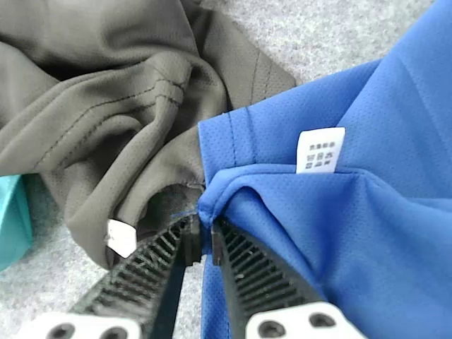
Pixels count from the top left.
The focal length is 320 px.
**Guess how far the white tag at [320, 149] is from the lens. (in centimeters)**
The white tag at [320, 149] sits about 9cm away.

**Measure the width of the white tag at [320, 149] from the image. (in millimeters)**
Close to 14mm.

